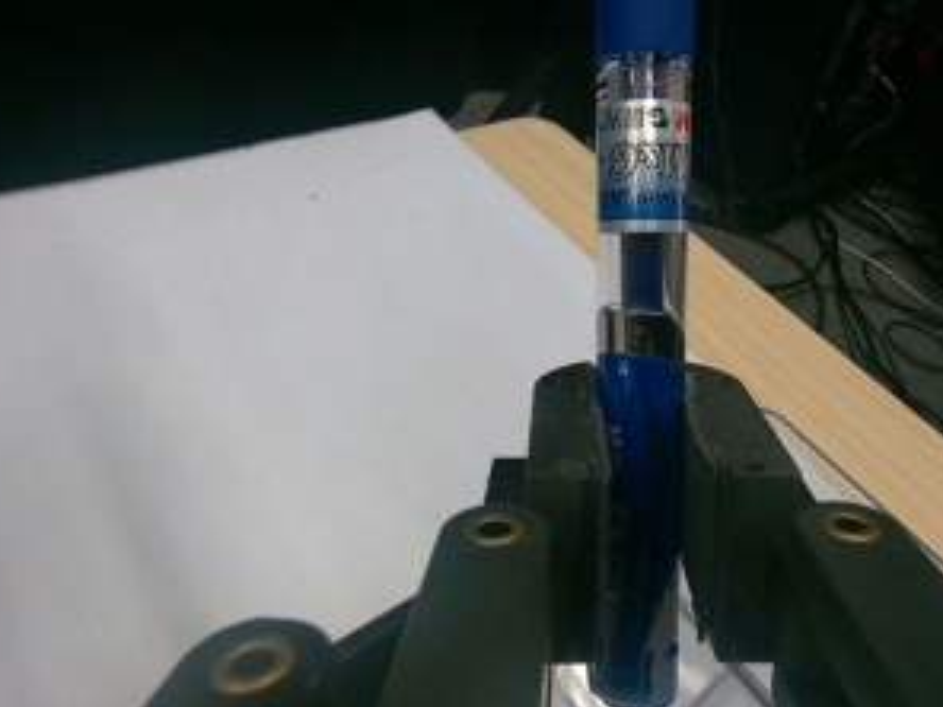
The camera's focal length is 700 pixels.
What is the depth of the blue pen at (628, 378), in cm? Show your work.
True size ~ 1.1 cm
Edge pixels: (600, 378), (682, 379)
Apparent size = sqrt((682 - 600)**2 + (379 - 378)**2) = 82 px
Depth = focal length * true size / apparent size = 700 * 1.1 / 82 = 9.4 cm
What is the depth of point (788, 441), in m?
0.32
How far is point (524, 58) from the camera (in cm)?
135.8
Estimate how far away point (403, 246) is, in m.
0.36
